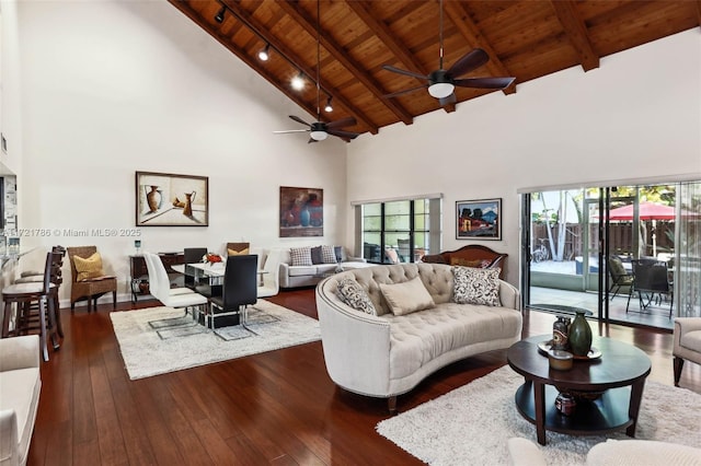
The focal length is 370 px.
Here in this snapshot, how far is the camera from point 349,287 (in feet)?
10.8

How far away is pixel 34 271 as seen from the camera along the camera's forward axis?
5.71 m

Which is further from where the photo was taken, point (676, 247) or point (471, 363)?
point (676, 247)

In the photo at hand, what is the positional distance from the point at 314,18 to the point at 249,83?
2.55 meters

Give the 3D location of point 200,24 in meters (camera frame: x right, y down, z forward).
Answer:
(-3.09, -4.31, 7.57)

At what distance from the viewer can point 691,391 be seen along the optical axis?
9.86ft

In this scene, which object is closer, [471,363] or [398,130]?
[471,363]

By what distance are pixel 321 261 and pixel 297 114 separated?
3685mm

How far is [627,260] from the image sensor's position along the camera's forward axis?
17.5 ft

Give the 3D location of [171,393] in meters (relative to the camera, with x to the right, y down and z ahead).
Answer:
(-1.49, 1.33, 3.05)

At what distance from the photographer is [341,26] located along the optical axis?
6395 millimetres

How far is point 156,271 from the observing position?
4.61 meters

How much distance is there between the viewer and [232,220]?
8016 mm

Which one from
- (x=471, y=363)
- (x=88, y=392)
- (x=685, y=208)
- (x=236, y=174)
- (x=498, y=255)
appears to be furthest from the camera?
(x=236, y=174)

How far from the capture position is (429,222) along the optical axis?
312 inches

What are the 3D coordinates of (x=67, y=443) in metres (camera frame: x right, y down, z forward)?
(-1.80, 1.34, 2.33)

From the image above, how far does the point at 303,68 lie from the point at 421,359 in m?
6.73

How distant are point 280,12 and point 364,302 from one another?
19.2 feet

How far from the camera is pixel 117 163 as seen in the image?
22.1 feet

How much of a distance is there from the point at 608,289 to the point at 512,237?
158 cm

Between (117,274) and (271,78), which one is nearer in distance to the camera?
(117,274)

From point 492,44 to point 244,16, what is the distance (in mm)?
4541

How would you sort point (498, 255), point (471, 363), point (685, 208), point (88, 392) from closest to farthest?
point (88, 392) → point (471, 363) → point (685, 208) → point (498, 255)
